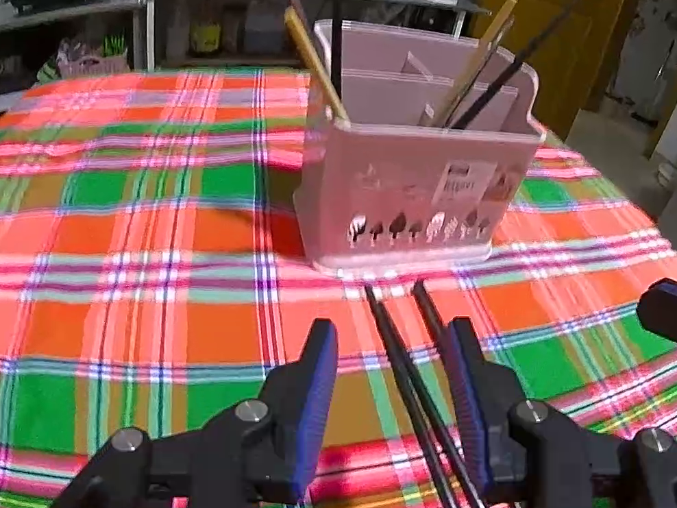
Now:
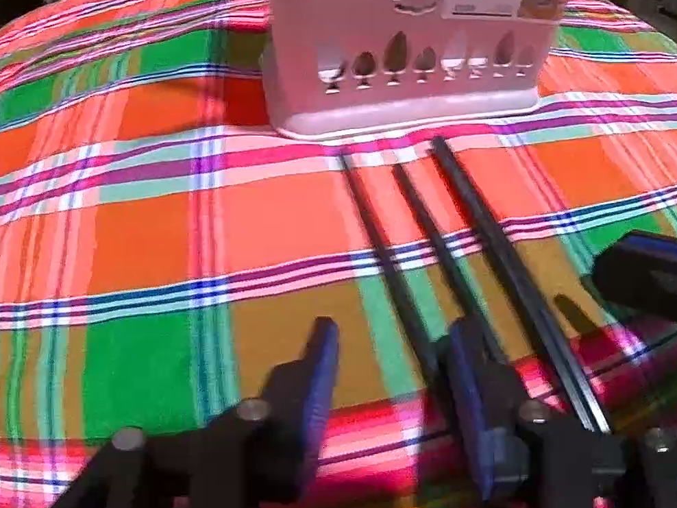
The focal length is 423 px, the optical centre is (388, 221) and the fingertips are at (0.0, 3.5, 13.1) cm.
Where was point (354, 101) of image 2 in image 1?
[367, 250]
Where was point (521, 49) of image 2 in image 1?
[480, 220]
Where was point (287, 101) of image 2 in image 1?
[322, 245]
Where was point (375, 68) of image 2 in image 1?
[383, 231]
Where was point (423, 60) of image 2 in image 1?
[414, 228]
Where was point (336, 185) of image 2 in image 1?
[352, 308]
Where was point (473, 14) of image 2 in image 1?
[451, 201]
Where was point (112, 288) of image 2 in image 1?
[204, 361]
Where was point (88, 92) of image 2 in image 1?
[159, 201]
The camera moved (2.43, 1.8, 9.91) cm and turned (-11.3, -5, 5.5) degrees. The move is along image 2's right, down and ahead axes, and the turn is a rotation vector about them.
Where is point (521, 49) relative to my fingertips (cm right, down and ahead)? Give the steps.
Match in image 1: (480, 220)
Lens distortion: too large to triangulate
Depth by eye ≈ 18.7 cm
Right of the camera ≈ 6.5 cm
Down from the camera ≈ -8.4 cm
From the fingertips = (right, down, depth) − fingertips = (6.5, -8.4, 18.7) − (0.0, 3.5, 13.1) = (6.5, -11.9, 5.6) cm
Between the fingers? no
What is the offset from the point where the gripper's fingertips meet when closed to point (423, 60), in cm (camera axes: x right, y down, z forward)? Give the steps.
Match in image 1: (414, 228)
Lens distortion: too large to triangulate
Depth by eye ≈ 17.7 cm
Right of the camera ≈ 1.5 cm
Down from the camera ≈ -7.1 cm
From the fingertips = (right, down, depth) − fingertips = (1.5, -7.1, 17.7) − (0.0, 3.5, 13.1) = (1.5, -10.6, 4.6) cm
Between the fingers? no
